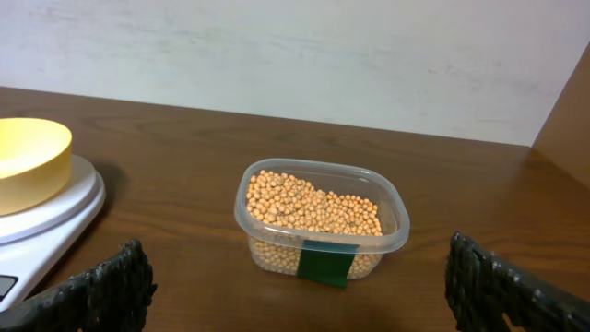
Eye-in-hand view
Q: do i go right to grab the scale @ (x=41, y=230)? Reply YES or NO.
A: NO
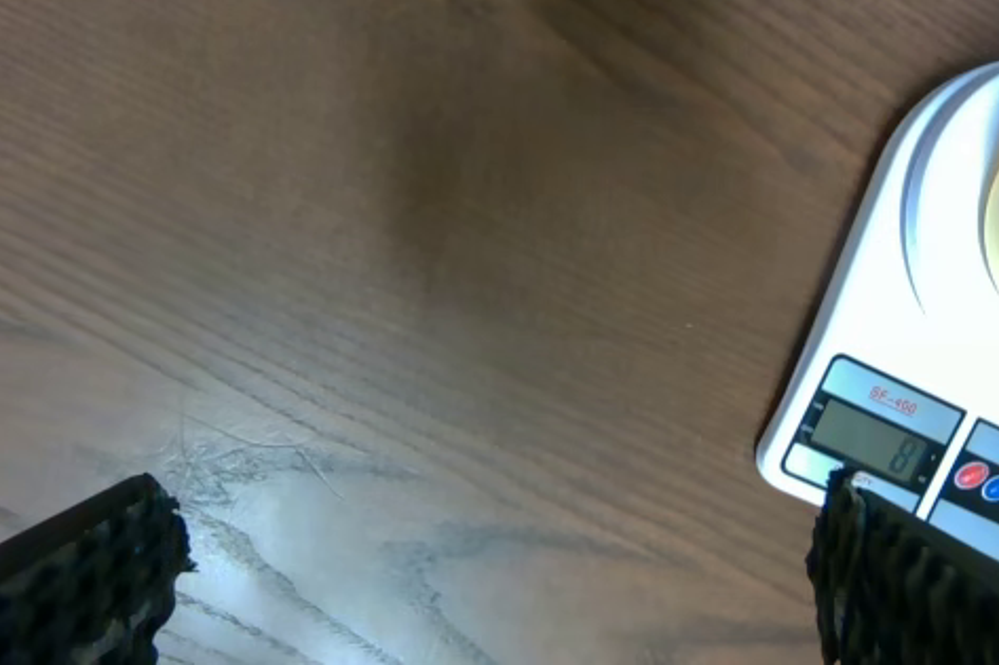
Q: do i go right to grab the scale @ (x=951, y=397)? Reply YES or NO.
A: YES
